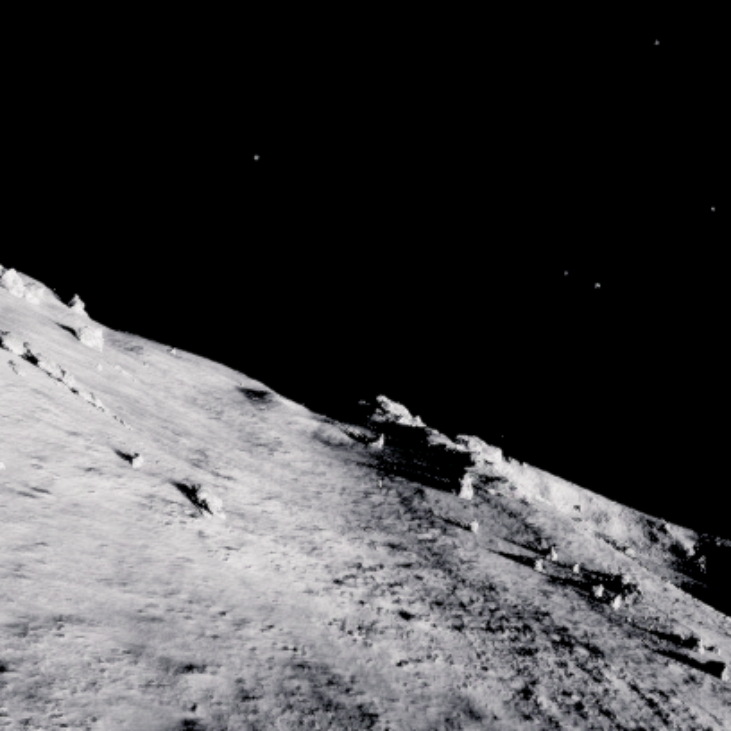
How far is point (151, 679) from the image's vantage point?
30.6ft

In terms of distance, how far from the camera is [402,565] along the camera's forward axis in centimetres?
3465

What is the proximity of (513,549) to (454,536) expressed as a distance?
7.56 meters

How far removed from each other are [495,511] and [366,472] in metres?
17.6

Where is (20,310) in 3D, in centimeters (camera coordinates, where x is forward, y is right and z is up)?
(5666, -3506, 521)

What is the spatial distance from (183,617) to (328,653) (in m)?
4.54

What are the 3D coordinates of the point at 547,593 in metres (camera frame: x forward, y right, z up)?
(45.67, 14.33, -18.43)

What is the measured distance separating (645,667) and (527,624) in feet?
23.0

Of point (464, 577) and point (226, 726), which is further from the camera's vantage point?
point (464, 577)

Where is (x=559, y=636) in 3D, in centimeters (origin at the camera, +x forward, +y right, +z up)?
(3126, 1051, -1498)

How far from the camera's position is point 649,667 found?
32.1m

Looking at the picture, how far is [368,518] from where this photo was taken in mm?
50304

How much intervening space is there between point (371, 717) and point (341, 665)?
2741 millimetres

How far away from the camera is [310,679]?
12884mm

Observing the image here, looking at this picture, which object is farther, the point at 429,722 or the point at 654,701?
the point at 654,701

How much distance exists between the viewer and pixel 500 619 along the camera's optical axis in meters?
30.2

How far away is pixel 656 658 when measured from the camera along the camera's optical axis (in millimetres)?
35644

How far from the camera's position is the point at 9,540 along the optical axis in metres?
11.7

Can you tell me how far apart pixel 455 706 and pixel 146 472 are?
48.6ft

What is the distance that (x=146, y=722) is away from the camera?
26.1ft

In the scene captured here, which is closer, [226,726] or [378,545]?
[226,726]

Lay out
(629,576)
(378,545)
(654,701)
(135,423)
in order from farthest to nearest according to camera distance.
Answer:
1. (629,576)
2. (378,545)
3. (135,423)
4. (654,701)

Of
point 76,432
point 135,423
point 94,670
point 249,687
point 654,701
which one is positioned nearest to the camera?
point 94,670
